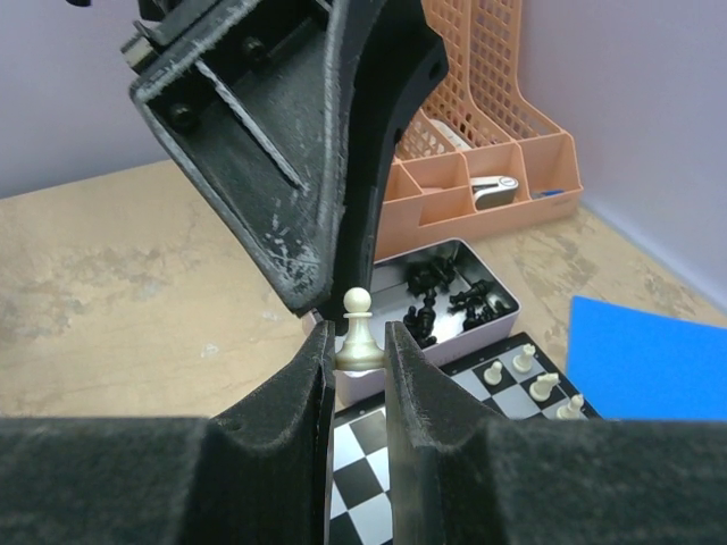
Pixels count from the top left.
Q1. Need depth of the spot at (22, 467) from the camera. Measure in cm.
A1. 3.2

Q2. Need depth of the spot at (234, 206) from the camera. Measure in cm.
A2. 14.8

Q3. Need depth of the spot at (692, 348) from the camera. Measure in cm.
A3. 49.8

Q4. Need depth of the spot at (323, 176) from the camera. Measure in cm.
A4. 14.5

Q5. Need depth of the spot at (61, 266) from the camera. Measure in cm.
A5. 54.2

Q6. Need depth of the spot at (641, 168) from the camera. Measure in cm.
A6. 61.3

